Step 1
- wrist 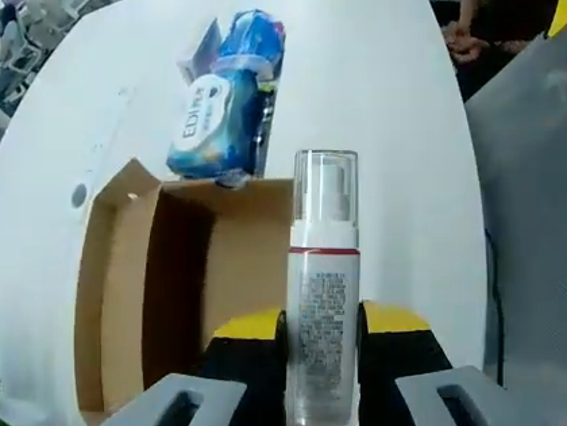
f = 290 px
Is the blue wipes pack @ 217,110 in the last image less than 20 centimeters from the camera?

No

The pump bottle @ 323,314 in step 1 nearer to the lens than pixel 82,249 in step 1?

Yes

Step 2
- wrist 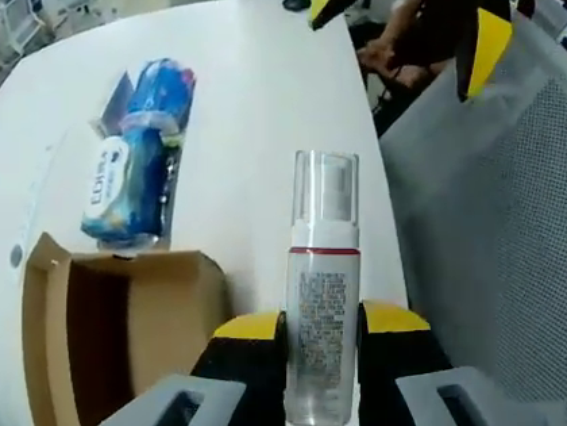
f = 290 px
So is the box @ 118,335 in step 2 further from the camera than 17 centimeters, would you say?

Yes

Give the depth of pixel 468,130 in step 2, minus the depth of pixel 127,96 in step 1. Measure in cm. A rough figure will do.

-20 centimeters

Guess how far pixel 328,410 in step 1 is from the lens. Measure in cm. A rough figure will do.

10 centimeters

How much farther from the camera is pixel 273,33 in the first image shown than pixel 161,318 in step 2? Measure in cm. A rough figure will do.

10 centimeters

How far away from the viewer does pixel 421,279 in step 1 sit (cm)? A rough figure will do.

28 centimeters

